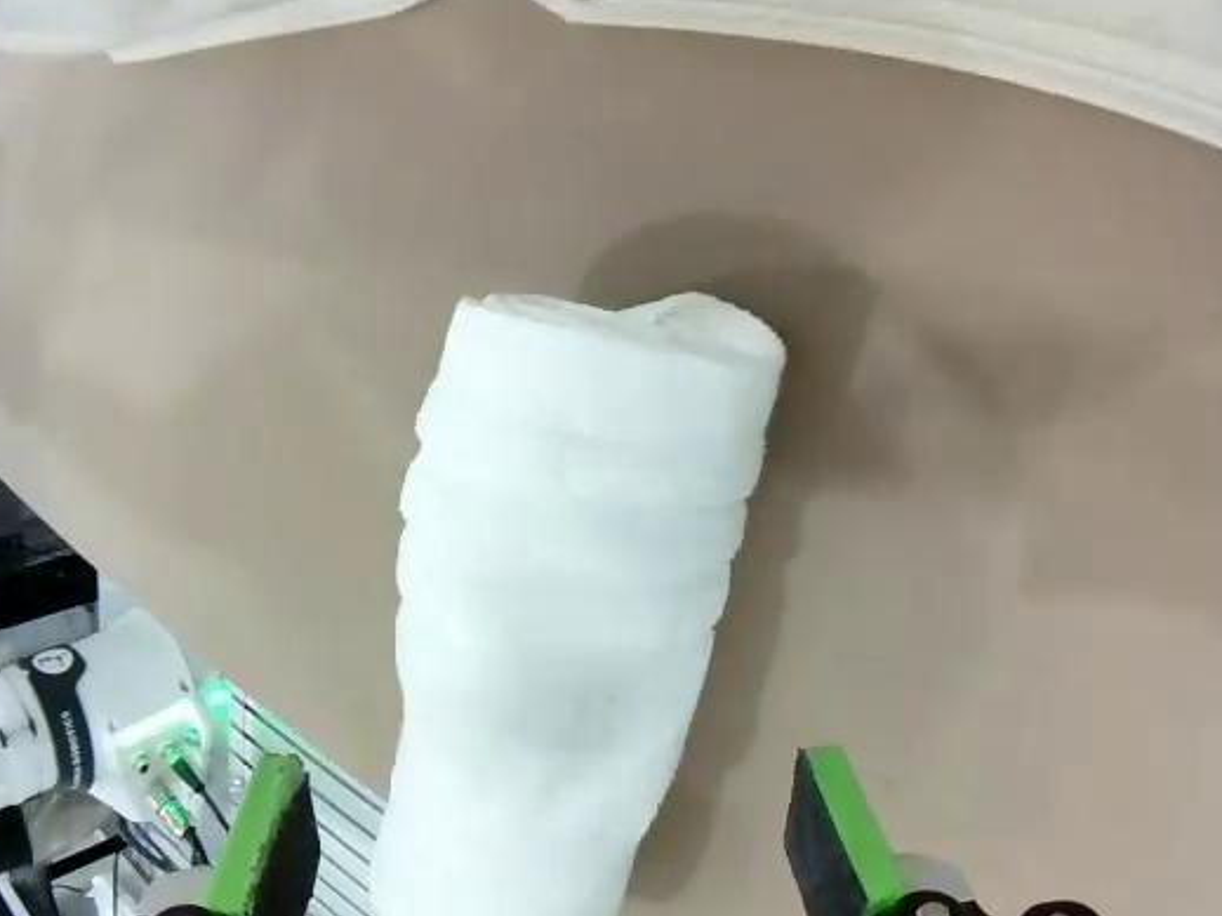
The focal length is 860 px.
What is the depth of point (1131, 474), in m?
0.17
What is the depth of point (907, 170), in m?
0.19
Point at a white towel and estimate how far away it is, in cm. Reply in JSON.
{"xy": [582, 474], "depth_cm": 18.7}
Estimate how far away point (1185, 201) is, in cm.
15.1
